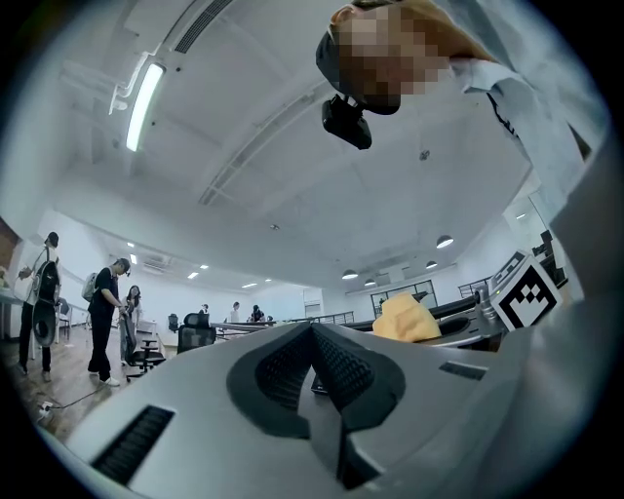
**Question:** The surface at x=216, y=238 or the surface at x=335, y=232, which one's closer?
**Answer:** The surface at x=216, y=238 is closest.

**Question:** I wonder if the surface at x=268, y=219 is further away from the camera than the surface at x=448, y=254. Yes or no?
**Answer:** no

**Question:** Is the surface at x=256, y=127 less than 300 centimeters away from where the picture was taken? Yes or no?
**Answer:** yes

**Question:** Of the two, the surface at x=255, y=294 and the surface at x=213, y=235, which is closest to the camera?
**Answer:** The surface at x=213, y=235 is in front.

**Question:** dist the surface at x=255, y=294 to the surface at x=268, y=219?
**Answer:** approx 423 centimeters

